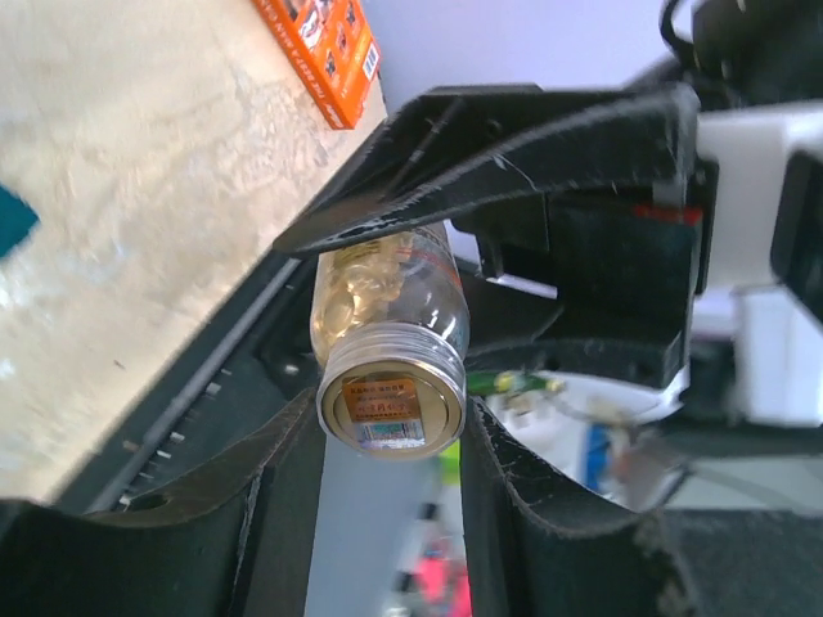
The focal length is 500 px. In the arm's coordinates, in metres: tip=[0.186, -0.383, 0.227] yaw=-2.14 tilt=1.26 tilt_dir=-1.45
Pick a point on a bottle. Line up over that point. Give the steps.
Bottle: pixel (390, 311)
Going straight down, the gripper lands at: (392, 395)
Error right in the picture: about -0.005 m
Error up in the picture: about 0.026 m
Picture right, in the arm's axes = (cos(yaw), sin(yaw)) = (cos(-2.14), sin(-2.14)) = (-0.539, -0.842)
Picture up, in the arm's axes = (-sin(yaw), cos(yaw)) = (0.842, -0.539)
Move = error right * picture right + error up * picture up = -0.005 * (-0.539, -0.842) + 0.026 * (0.842, -0.539) = (0.025, -0.010) m
New position = tip + move = (0.186, -0.383) + (0.025, -0.010) = (0.211, -0.393) m
Length of the move = sqrt(0.025^2 + (-0.010)^2) = 0.027 m
Lined up before the move (within 0.02 m)? 0.027 >= 0.02, so no
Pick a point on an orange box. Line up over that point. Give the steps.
Orange box: pixel (327, 41)
Going straight down, the gripper lands at: (392, 395)
Error right in the picture: about 0.269 m (measured parallel to the ground, though from here the point appears left of the landing spot)
Error up in the picture: about 0.197 m
Picture right, in the arm's axes = (cos(yaw), sin(yaw)) = (cos(-2.14), sin(-2.14)) = (-0.539, -0.842)
Picture up, in the arm's axes = (-sin(yaw), cos(yaw)) = (0.842, -0.539)
Move = error right * picture right + error up * picture up = 0.269 * (-0.539, -0.842) + 0.197 * (0.842, -0.539) = (0.021, -0.333) m
New position = tip + move = (0.186, -0.383) + (0.021, -0.333) = (0.207, -0.716) m
Length of the move = sqrt(0.021^2 + (-0.333)^2) = 0.334 m
Lined up before the move (within 0.02 m)? 0.334 >= 0.02, so no
